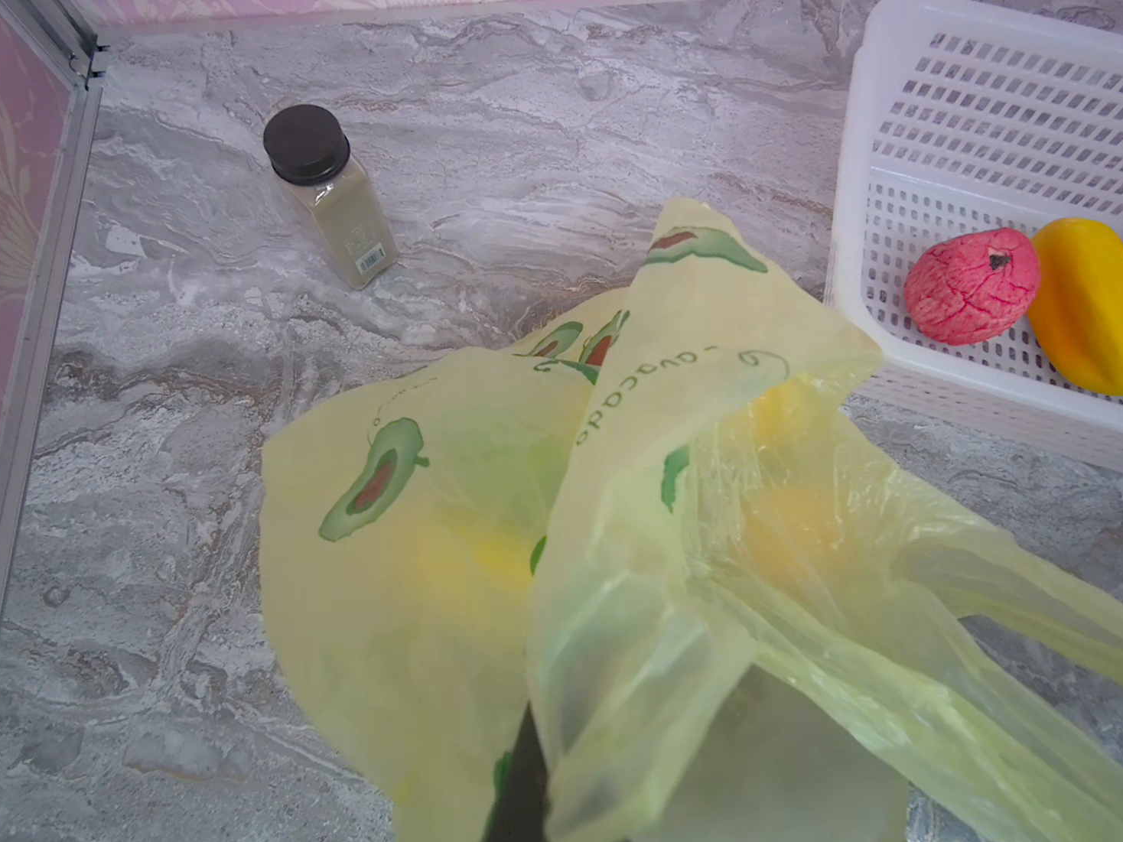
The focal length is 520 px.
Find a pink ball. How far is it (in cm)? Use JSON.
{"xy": [974, 279], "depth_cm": 32.4}
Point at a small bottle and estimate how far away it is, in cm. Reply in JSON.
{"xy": [306, 142], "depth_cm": 28.3}
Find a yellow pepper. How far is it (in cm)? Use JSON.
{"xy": [1092, 314], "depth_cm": 33.9}
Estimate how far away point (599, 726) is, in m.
0.07
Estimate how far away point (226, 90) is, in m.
0.43
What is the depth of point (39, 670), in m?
0.29
